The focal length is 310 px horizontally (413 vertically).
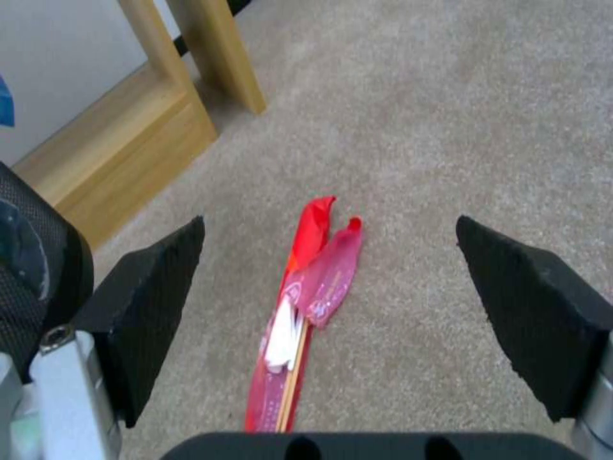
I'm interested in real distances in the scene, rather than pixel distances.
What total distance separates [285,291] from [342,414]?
0.362 feet

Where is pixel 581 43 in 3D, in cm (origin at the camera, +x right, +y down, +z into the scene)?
(40.1, -20.4, 44.9)

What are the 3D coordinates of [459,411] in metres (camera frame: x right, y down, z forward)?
(0.133, 0.119, 0.268)

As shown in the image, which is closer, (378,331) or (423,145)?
(378,331)

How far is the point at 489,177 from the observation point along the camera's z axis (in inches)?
15.12

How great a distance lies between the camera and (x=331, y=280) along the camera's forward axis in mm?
344

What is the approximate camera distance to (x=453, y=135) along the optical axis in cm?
44.4

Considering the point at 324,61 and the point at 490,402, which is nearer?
the point at 490,402

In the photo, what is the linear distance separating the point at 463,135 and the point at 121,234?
616mm

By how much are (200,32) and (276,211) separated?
0.409 m

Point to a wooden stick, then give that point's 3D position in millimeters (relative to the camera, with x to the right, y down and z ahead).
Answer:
(292, 376), at (-15, 114, 319)

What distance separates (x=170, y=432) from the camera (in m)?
0.359

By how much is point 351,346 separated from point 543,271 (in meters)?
0.265

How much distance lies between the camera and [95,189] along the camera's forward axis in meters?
0.565

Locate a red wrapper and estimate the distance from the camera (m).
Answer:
(306, 300), 0.336 m

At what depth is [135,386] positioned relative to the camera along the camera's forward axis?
78 mm

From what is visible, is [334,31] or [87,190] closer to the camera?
[87,190]

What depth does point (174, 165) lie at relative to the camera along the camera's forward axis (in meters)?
0.636

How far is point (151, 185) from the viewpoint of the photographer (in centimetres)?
61.9
